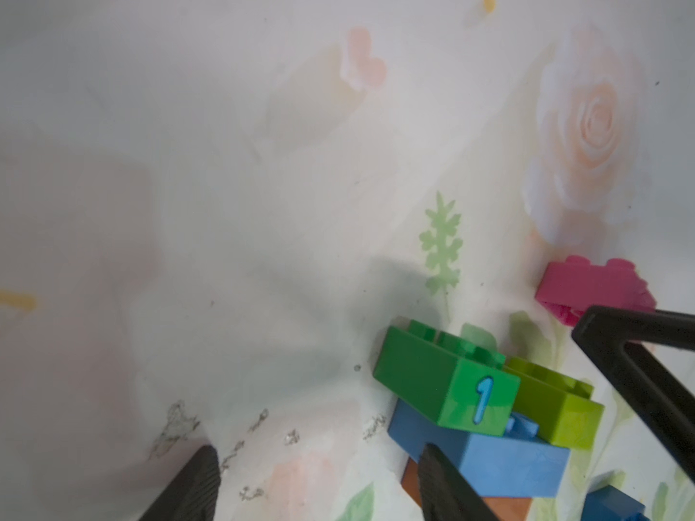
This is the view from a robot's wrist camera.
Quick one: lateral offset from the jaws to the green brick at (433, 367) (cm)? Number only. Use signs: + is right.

3

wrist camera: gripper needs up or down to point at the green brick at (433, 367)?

up

